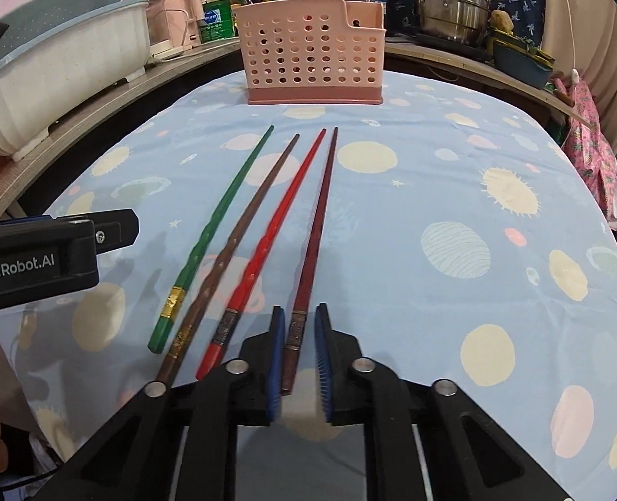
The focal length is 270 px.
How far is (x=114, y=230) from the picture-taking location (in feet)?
0.322

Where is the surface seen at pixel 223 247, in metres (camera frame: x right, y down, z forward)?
(-0.053, -0.002, 0.161)

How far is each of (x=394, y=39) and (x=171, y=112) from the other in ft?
2.756

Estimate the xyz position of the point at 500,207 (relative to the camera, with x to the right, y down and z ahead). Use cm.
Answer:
(15.4, -3.4, 17.3)

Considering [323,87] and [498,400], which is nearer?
[498,400]

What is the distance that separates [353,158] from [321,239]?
9.5cm

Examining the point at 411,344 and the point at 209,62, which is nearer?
the point at 411,344

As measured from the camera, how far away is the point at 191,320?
0.418ft

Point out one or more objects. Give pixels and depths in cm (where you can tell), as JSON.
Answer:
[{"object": "pink perforated utensil holder", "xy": [315, 54], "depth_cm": 26.2}, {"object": "teal basin", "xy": [520, 62]}]

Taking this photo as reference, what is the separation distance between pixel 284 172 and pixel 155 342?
0.155m

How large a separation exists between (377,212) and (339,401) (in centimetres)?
13.2

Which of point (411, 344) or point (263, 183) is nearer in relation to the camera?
point (411, 344)

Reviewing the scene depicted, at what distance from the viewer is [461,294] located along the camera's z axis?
0.131m

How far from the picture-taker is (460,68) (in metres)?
0.534

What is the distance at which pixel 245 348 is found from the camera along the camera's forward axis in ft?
0.295

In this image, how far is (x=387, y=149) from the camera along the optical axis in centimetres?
22.5

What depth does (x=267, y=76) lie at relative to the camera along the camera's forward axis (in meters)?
0.293

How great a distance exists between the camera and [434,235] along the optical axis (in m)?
0.159
